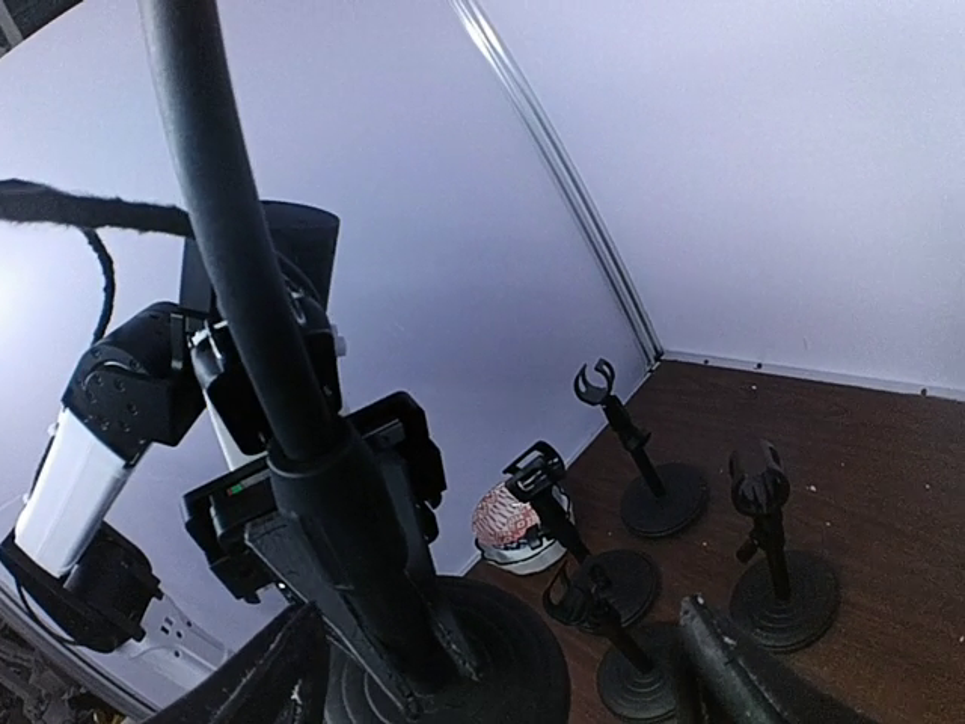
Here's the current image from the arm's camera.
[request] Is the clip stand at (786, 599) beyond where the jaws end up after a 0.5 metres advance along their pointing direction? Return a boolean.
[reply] false
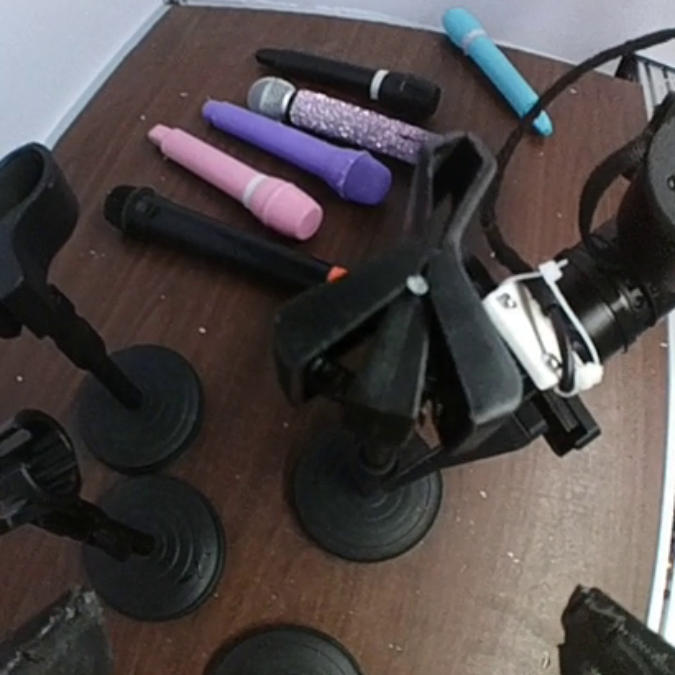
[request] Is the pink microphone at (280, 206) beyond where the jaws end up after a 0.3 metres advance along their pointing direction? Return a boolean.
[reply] true
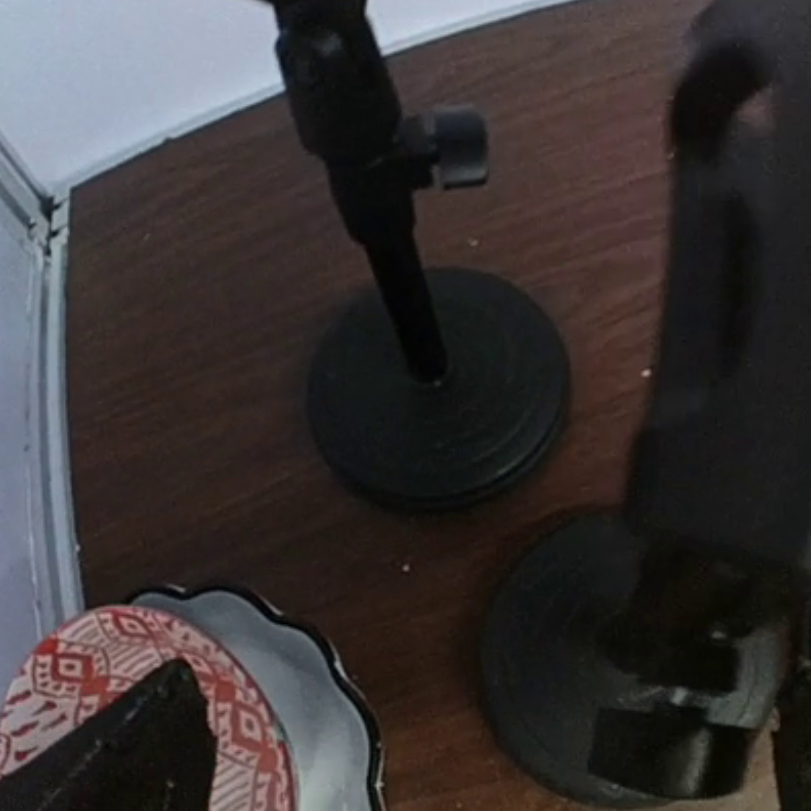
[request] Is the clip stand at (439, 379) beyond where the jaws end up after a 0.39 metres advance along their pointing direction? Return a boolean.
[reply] false
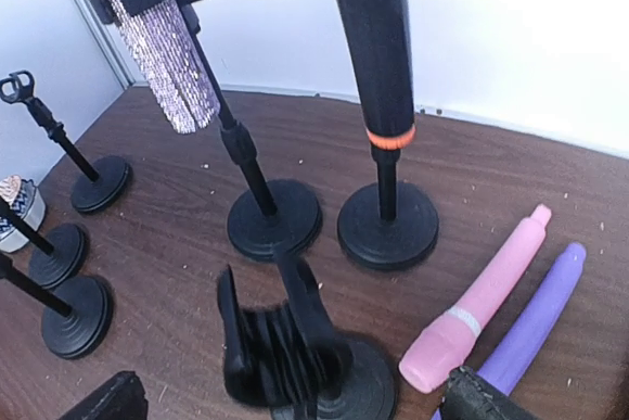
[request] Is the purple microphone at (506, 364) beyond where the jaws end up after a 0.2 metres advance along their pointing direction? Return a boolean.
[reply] false
